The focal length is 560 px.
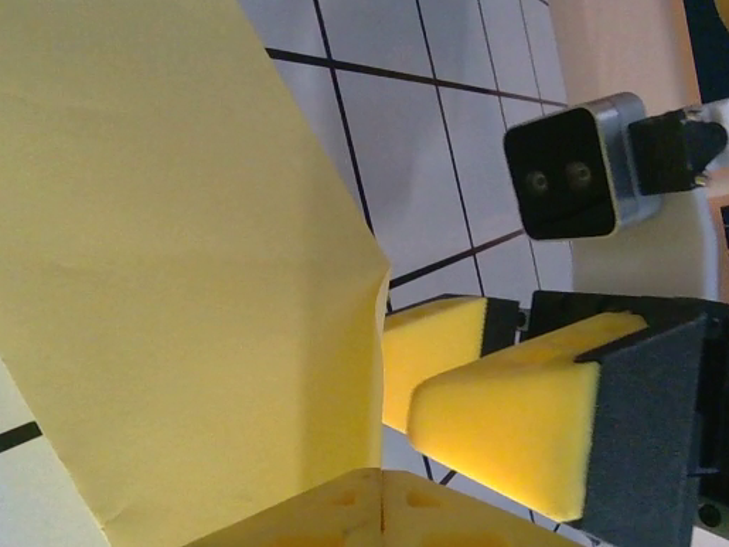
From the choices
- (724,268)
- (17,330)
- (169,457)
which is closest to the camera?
(17,330)

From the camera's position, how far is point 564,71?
568 mm

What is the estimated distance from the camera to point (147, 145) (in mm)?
161

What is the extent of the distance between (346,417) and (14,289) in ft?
0.31

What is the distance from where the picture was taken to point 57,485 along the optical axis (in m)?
0.13

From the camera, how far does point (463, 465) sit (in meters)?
0.12

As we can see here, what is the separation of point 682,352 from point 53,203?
0.506ft

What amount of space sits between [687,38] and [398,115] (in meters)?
0.44

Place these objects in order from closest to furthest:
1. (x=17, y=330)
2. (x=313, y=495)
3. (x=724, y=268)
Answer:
(x=313, y=495), (x=17, y=330), (x=724, y=268)

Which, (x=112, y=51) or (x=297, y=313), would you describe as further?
(x=297, y=313)

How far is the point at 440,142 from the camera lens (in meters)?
0.32

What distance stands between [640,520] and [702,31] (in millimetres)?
589

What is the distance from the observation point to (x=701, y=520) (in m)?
0.15

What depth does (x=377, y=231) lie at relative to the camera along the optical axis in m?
0.26

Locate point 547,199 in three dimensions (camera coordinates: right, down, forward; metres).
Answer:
(0.062, -0.025, 0.190)

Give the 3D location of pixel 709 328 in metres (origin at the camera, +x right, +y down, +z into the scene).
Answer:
(0.087, 0.014, 0.139)

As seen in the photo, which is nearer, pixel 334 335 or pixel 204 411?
pixel 204 411

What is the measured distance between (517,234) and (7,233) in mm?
327

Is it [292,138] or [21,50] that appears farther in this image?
[292,138]

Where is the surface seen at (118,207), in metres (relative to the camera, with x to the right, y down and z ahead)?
(-0.066, -0.018, 0.151)

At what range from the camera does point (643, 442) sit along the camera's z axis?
120 millimetres

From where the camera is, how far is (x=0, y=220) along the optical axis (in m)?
0.13

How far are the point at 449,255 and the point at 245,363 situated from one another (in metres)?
0.17
